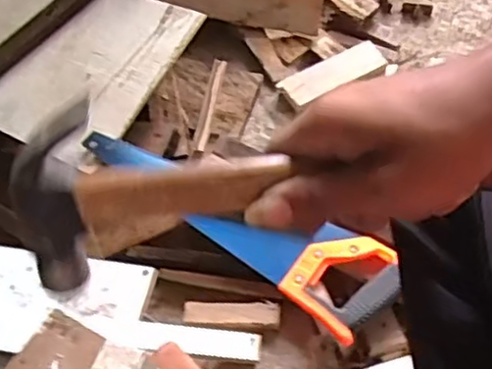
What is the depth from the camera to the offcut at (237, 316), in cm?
76.9
